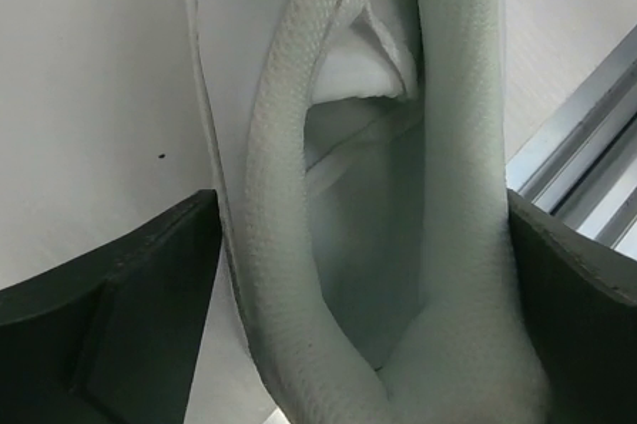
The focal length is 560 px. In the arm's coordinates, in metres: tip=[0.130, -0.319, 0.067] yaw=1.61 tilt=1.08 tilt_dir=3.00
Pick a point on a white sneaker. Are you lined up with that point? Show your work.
White sneaker: at (356, 118)
Where the gripper would land if lowered straight down: (308, 212)
Error right in the image ≈ 0.014 m
Error up in the image ≈ 0.032 m
Image right, in the arm's axes = (cos(yaw), sin(yaw)) = (cos(1.61), sin(1.61)) = (-0.039, 0.999)
Image up, in the arm's axes = (-sin(yaw), cos(yaw)) = (-0.999, -0.039)
Move = error right × image right + error up × image up = 0.014 × (-0.039, 0.999) + 0.032 × (-0.999, -0.039) = (-0.033, 0.013) m
Goal = tip + move = (0.130, -0.319) + (-0.033, 0.013) = (0.097, -0.306) m
Distance to move = √((-0.033)² + 0.013²) = 0.035 m
Lined up (within 0.02 m)? 0.035 ≥ 0.02, so no
